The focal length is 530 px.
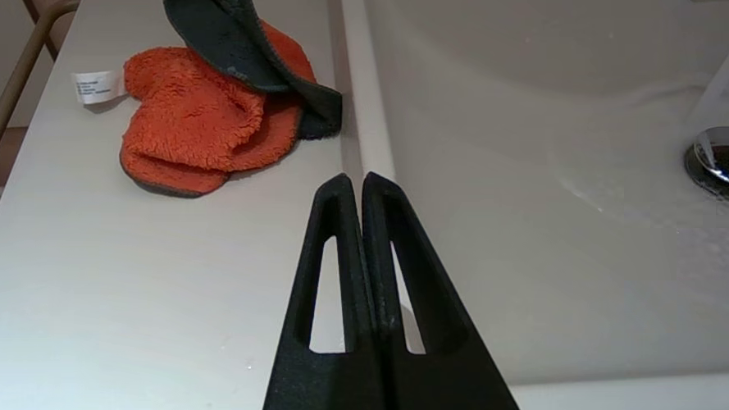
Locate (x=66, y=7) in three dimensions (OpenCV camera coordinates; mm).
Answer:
(-287, -190, 488)

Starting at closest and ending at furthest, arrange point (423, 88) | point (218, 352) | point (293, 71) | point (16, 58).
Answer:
1. point (218, 352)
2. point (293, 71)
3. point (423, 88)
4. point (16, 58)

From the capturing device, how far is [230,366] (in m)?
0.258

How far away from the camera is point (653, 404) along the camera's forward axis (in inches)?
8.62

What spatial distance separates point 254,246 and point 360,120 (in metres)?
0.093

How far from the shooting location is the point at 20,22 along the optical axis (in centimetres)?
53.6

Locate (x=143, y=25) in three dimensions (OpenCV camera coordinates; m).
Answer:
(-0.186, -0.152, 0.435)

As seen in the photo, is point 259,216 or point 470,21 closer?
point 259,216

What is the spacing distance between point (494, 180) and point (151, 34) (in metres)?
0.298

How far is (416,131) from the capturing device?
0.395 meters

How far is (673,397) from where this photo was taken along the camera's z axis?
0.724 ft

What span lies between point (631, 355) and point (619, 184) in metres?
0.144

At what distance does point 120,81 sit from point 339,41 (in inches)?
6.18

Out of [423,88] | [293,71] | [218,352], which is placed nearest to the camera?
[218,352]

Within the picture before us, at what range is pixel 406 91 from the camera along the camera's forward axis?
16.17 inches

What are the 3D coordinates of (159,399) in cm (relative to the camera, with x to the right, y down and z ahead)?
(-9.8, 9.4, 24.5)

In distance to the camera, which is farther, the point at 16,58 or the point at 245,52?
the point at 16,58

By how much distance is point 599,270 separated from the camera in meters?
0.366

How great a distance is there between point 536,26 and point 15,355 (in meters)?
0.432

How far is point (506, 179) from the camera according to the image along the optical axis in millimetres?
407

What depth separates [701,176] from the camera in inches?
17.18

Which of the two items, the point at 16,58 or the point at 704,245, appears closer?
the point at 704,245

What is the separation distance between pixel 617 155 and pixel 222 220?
31.6 cm
